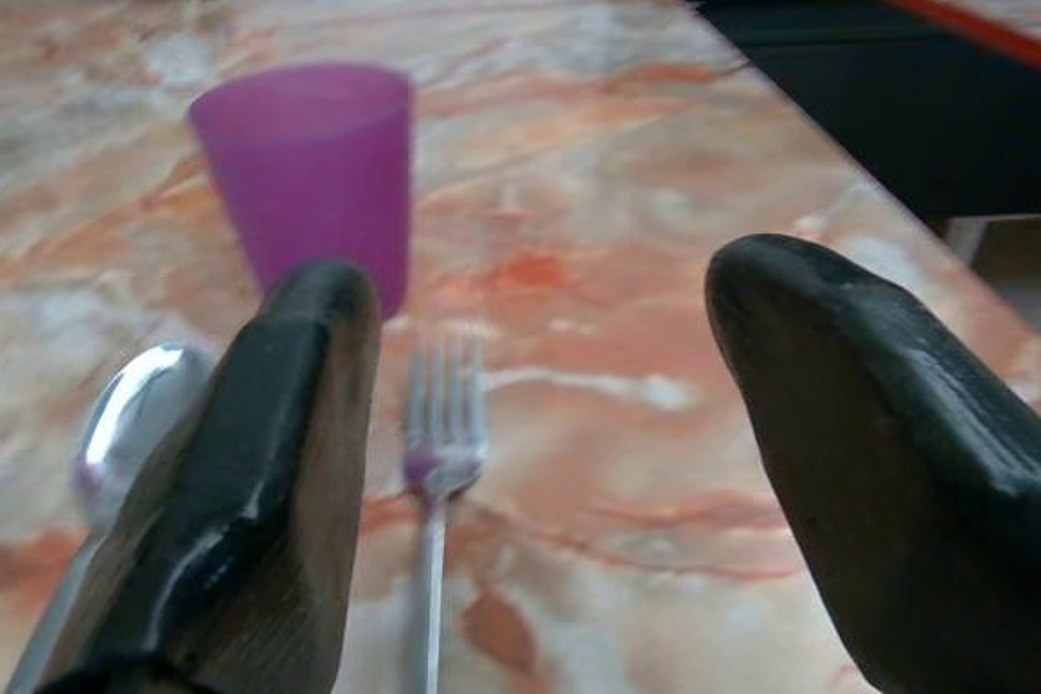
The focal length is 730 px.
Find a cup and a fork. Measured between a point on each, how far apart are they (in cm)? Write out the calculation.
Cup: at (310, 173), depth: about 21.4 cm
Fork: at (435, 502), depth: about 19.6 cm
Difference across the image: about 9.9 cm
Depth difference = 21.4 - 19.6 = 1.8 cm
Straight-line distance = sqrt(difference across the image^2 + depth difference^2) = sqrt(9.9^2 + 1.8^2) = 10.1 cm
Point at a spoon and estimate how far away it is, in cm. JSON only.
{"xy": [135, 430], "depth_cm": 20.6}
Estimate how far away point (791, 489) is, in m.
0.085
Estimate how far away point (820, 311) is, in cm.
7.4
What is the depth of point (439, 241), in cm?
31.5
